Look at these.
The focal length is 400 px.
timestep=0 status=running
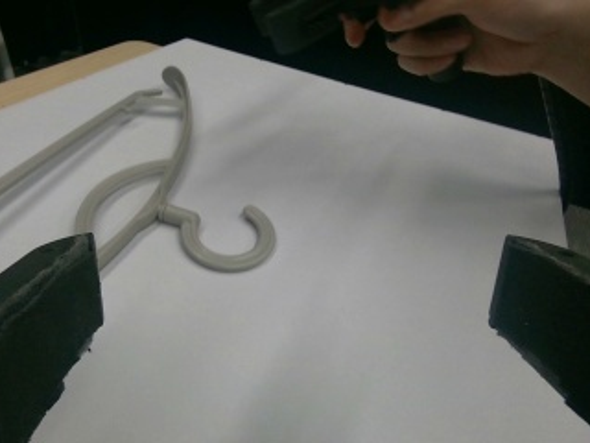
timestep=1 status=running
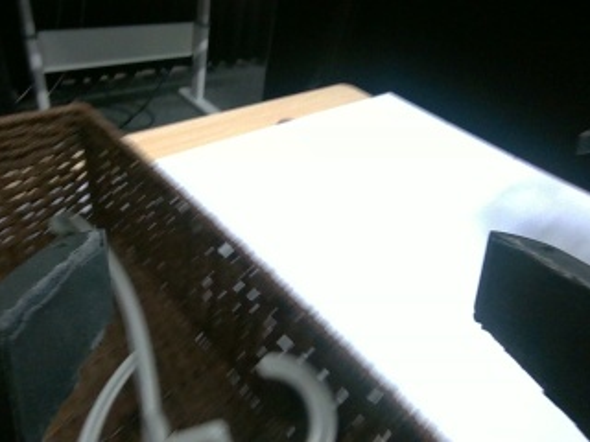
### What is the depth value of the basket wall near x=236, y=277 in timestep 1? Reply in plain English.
In camera coordinates, the basket wall near x=236, y=277 in timestep 1 has a depth of 23.1cm.

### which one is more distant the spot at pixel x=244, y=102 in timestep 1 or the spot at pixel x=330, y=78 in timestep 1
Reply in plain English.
Of the spot at pixel x=244, y=102 in timestep 1 and the spot at pixel x=330, y=78 in timestep 1, the one farther from the camera is the spot at pixel x=244, y=102 in timestep 1.

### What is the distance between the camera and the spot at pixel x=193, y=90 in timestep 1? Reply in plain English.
The camera sees the spot at pixel x=193, y=90 in timestep 1 at a depth of 201.3cm.

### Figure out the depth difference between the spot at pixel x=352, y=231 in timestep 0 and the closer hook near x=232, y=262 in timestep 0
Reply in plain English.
The spot at pixel x=352, y=231 in timestep 0 sits deeper in the scene than the hook near x=232, y=262 in timestep 0, by 4.8cm.

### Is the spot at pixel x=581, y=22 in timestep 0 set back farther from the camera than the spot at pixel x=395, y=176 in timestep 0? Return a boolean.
False

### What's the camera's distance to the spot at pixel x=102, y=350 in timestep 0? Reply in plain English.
The range from the camera to the spot at pixel x=102, y=350 in timestep 0 is 20.3cm.

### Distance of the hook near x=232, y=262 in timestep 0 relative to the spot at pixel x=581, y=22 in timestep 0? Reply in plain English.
As the crow flies, the spot at pixel x=581, y=22 in timestep 0 to the hook near x=232, y=262 in timestep 0 is 27.8cm.

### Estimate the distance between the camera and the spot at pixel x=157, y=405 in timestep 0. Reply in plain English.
The distance between the camera and the spot at pixel x=157, y=405 in timestep 0 comes out to 18.7cm.

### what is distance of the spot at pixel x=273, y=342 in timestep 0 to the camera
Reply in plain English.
The spot at pixel x=273, y=342 in timestep 0 is at a depth of 22.5cm.

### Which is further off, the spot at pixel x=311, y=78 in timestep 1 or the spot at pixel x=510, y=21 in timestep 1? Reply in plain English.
Out of the spot at pixel x=311, y=78 in timestep 1 and the spot at pixel x=510, y=21 in timestep 1, the one further from the camera is the spot at pixel x=311, y=78 in timestep 1.

